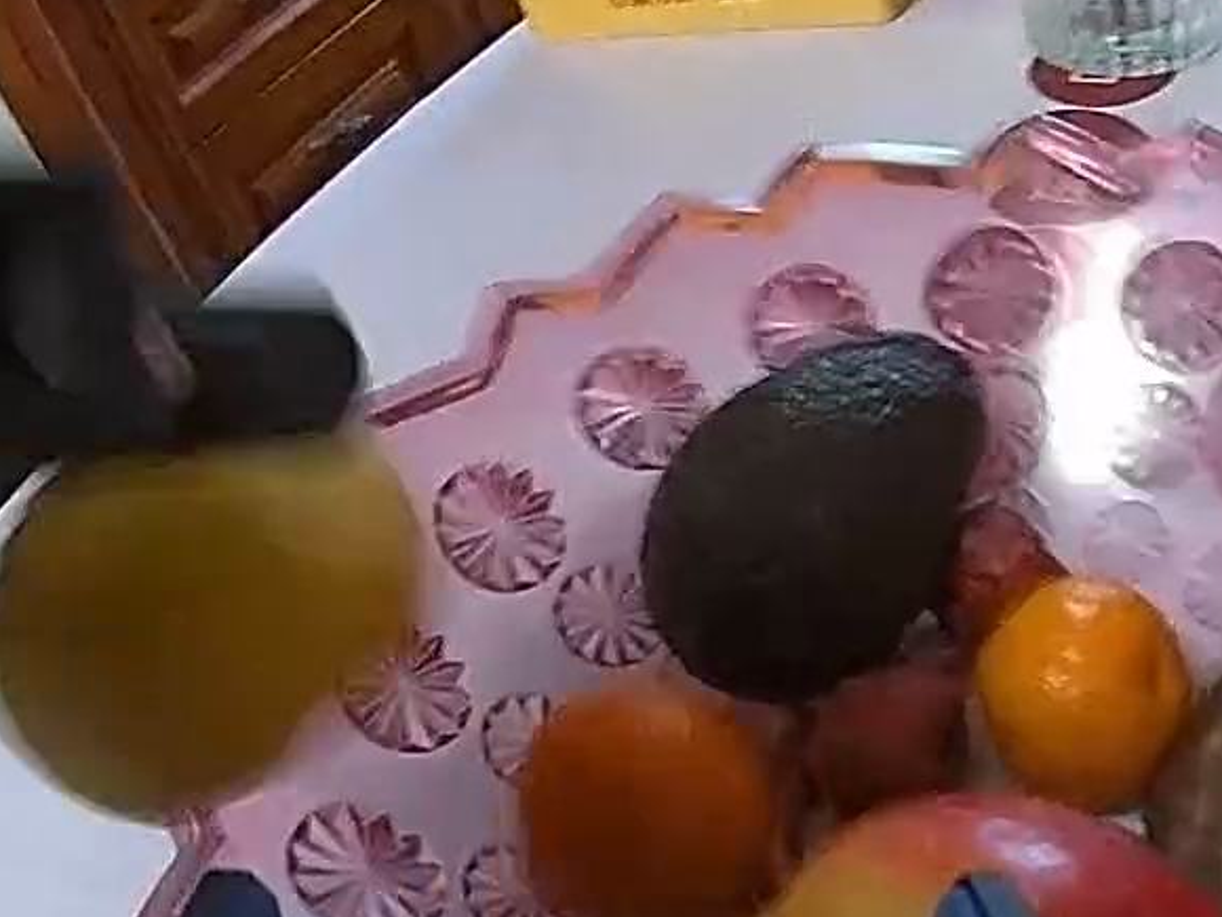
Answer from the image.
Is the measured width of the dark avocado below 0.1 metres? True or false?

True

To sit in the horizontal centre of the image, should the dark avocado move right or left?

left

